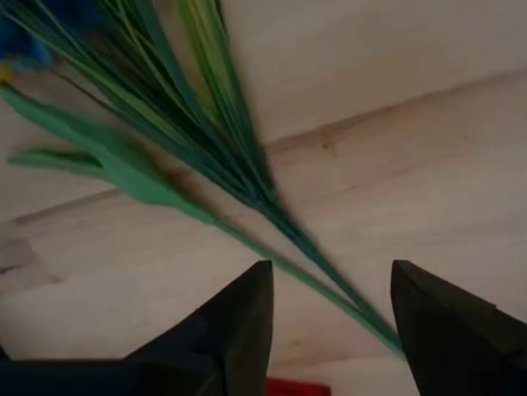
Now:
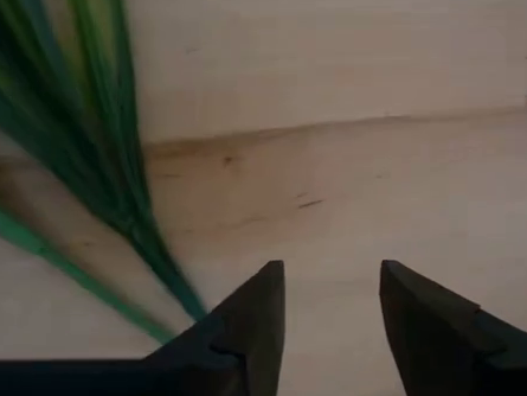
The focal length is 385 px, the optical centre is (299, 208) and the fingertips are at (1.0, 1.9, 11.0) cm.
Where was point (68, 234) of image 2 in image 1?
[228, 209]
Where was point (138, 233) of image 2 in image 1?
[266, 209]
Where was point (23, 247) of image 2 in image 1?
[203, 221]
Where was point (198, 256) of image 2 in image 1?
[312, 219]
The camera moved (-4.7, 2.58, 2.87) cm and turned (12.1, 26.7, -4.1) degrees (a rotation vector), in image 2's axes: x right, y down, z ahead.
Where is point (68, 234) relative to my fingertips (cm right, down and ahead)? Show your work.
Same point in image 1: (228, 209)
Lens distortion: small
Without the rotation = (228, 209) rotated by (-12.1, -26.7, 4.1) degrees = (-2, 289)
Shift in x = -2 - 68 = -70 px
Pixels from centre = -2 - 299 = -301 px
Depth = (focal length * move right - pixels from centre * move ahead) / shift = (385 * (-4.7) - (-301) * 2.87) / (-70) = (-1809.5 - (-863.87)) / (-70) = -945.63 / (-70) = 13.5 cm
Right of the camera = (x - centre x) * depth / focal length = (68 - 299) * 13.5 / 385 = -8.1 cm
Down from the camera = (y - centre y) * depth / focal length = (234 - 208) * 13.5 / 385 = 0.9 cm
From the fingertips = (right, down, depth) - fingertips = (-8.1, 0.9, 13.5) - (1.0, 1.9, 11.0) = (-9.1, -1.0, 2.5) cm
Is that point where the fingertips would close? no
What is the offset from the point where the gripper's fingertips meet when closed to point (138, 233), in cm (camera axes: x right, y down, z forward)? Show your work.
Same point in image 1: (266, 209)
Lens distortion: small
Without the rotation = (266, 209) rotated by (-12.1, -26.7, 4.1) degrees = (55, 290)
Shift in x = 55 - 138 = -83 px
Pixels from centre = 55 - 299 = -244 px
Depth = (focal length * move right - pixels from centre * move ahead) / shift = (385 * (-4.7) - (-244) * 2.87) / (-83) = (-1809.5 - (-700.28)) / (-83) = -1109.22 / (-83) = 13.4 cm
Right of the camera = (x - centre x) * depth / focal length = (138 - 299) * 13.4 / 385 = -5.6 cm
Down from the camera = (y - centre y) * depth / focal length = (233 - 208) * 13.4 / 385 = 0.9 cm
From the fingertips = (right, down, depth) - fingertips = (-5.6, 0.9, 13.4) - (1.0, 1.9, 11.0) = (-6.6, -1.0, 2.4) cm
Is that point where the fingertips would close? no
